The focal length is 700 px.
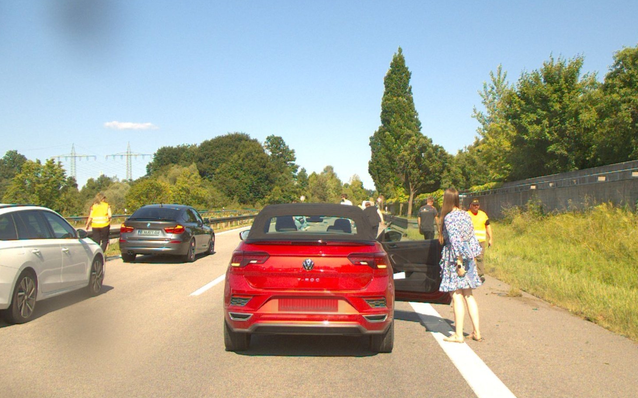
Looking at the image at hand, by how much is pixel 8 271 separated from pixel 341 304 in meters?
4.39

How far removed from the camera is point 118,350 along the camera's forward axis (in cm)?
748

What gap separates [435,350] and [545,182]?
22.6 meters

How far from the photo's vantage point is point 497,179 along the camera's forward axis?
132 feet

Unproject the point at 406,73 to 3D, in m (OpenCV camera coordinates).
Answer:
(8.13, -11.05, 65.02)

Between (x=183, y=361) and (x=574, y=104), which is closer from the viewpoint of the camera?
(x=183, y=361)

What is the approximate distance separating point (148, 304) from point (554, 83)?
76.8ft

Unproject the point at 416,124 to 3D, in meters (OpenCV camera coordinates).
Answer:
(9.10, -6.63, 65.21)

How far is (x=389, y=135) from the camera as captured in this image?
63911mm

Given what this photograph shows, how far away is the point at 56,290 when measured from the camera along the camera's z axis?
9.97 meters

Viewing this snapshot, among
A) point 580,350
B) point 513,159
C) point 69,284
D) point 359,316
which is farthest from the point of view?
point 513,159

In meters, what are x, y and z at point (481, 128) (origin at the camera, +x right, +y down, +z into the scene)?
(10.28, -4.23, 44.17)

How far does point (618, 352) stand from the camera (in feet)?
24.5

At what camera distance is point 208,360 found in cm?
691

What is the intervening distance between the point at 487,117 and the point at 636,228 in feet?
91.1

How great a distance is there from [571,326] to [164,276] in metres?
9.03

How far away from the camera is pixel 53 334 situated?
27.2 feet

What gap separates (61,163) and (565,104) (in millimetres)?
56706

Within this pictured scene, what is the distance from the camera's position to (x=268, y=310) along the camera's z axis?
6789 mm

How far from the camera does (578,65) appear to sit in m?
29.3

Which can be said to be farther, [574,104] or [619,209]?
[574,104]

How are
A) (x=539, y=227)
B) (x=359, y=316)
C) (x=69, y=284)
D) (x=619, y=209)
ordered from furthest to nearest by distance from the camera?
(x=539, y=227)
(x=619, y=209)
(x=69, y=284)
(x=359, y=316)

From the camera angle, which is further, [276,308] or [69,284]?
[69,284]
